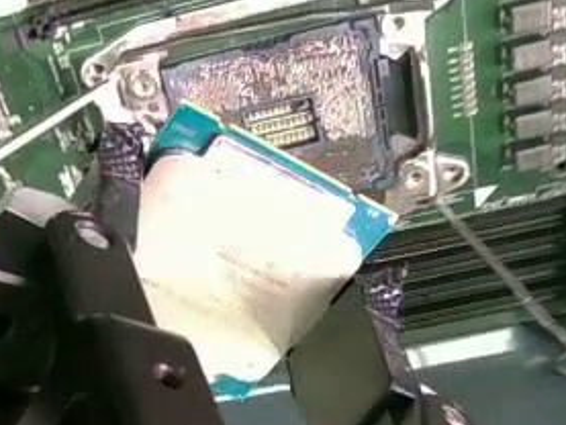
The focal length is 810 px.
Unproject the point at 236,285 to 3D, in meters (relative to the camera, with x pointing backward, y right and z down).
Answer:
(-0.150, -0.009, 0.013)

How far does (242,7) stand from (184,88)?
2.6 cm

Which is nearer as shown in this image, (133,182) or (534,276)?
(133,182)

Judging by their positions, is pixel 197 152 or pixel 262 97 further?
pixel 262 97

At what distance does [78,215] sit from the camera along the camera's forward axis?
0.368ft

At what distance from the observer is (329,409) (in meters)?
0.138

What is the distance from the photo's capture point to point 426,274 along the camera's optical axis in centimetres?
27.1

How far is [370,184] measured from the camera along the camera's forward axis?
250 mm

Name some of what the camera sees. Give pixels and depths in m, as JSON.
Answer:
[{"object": "thin locking lever", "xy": [517, 289], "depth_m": 0.276}, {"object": "cpu", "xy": [242, 254], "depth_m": 0.146}]

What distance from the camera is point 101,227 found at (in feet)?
0.368

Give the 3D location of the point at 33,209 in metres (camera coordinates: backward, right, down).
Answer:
(-0.117, -0.037, -0.001)

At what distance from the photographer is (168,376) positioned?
0.085 metres

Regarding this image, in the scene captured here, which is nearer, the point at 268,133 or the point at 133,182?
the point at 133,182

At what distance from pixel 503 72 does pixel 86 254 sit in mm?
168

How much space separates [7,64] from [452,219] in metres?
0.141

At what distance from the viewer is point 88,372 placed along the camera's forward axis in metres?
0.083

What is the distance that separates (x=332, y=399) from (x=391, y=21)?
0.120 metres

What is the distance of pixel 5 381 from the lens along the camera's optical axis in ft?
0.339
